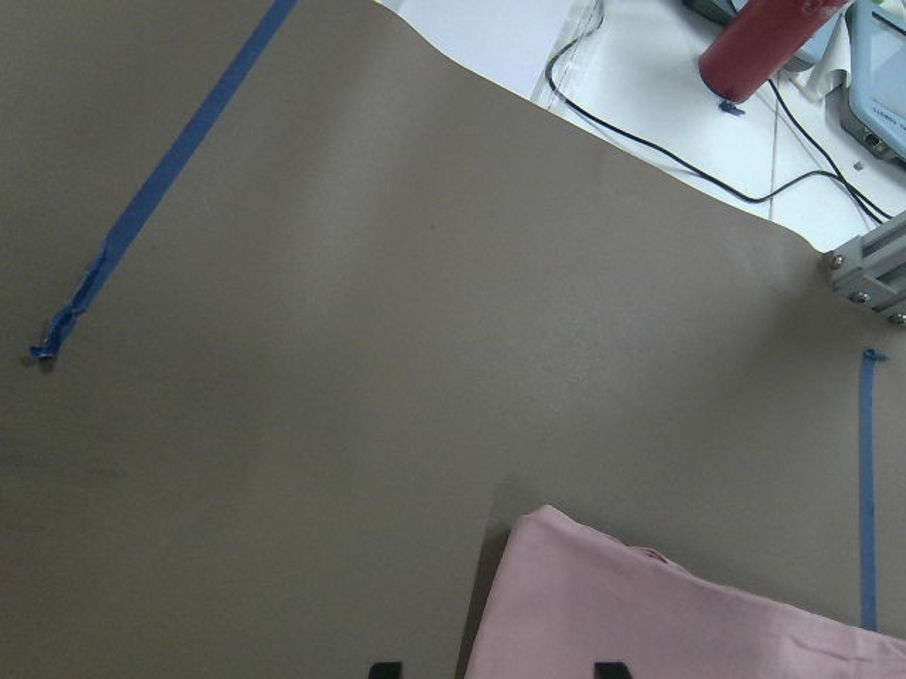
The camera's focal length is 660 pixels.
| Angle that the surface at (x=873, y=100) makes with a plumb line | 87° |
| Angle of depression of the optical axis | 59° |
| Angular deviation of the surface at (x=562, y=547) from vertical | 88° |
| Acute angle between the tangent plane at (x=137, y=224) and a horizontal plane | 0° |
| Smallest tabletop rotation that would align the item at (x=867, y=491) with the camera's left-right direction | 70° |
